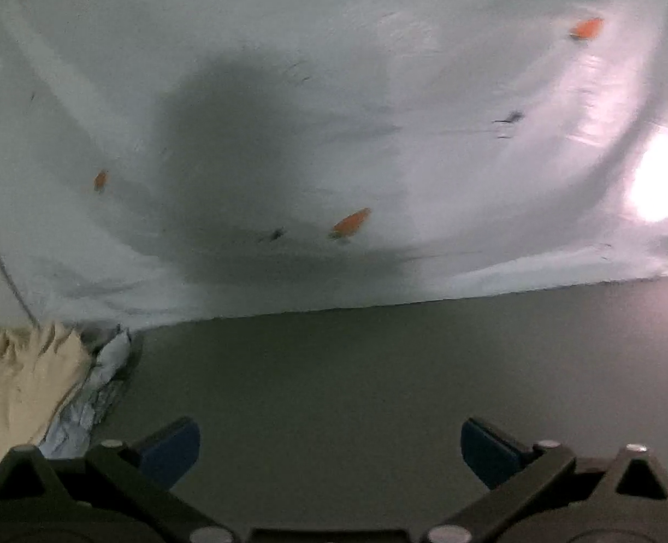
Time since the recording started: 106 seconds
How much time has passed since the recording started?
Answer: 106 seconds
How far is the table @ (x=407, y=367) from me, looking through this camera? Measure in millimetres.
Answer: 456
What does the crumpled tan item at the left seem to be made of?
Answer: It seems to be made of soft fabric.
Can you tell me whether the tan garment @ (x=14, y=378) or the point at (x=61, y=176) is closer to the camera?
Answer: tan garment @ (x=14, y=378)
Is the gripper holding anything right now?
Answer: No, its jaws are open and nothing is between them.
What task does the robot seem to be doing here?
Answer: It may be about to handle or fold cloth, but the photo doesn't show the task clearly.
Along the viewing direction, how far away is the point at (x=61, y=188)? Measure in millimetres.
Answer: 552
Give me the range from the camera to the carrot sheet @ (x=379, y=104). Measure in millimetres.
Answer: 452
